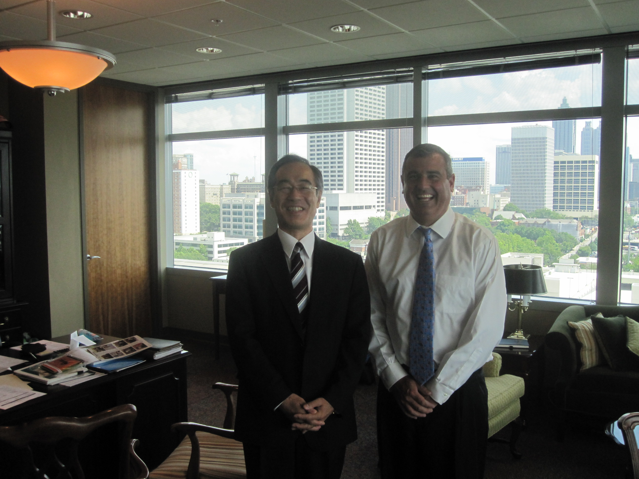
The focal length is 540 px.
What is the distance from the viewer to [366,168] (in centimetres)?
529

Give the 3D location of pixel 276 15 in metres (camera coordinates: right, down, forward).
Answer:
(-0.29, -1.51, 3.64)

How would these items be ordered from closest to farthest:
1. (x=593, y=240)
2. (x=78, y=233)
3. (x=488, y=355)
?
(x=488, y=355)
(x=593, y=240)
(x=78, y=233)

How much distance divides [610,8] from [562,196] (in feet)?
4.95

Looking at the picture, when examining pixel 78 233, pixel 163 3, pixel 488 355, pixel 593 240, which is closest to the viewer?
pixel 488 355

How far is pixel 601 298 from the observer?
14.1 ft

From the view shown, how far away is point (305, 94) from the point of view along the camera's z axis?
5477mm

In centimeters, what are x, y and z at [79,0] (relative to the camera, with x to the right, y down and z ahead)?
(-147, -147, 333)

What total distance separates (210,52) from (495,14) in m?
2.32

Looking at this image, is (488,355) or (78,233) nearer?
(488,355)

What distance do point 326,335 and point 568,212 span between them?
3341 millimetres

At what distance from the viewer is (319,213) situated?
5582mm

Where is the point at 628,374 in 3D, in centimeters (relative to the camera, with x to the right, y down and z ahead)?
(201, 88, 352)

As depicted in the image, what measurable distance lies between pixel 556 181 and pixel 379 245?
297 centimetres

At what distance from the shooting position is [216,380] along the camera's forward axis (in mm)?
4867

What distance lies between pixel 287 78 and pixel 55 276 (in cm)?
292

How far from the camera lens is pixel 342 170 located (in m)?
5.41

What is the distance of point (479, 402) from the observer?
192 centimetres

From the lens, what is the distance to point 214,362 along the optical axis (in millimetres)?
5430

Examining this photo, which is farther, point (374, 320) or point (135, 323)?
point (135, 323)

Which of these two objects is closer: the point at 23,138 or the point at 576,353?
the point at 576,353

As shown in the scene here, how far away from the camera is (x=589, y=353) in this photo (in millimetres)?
3648

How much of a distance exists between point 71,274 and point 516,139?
14.0ft
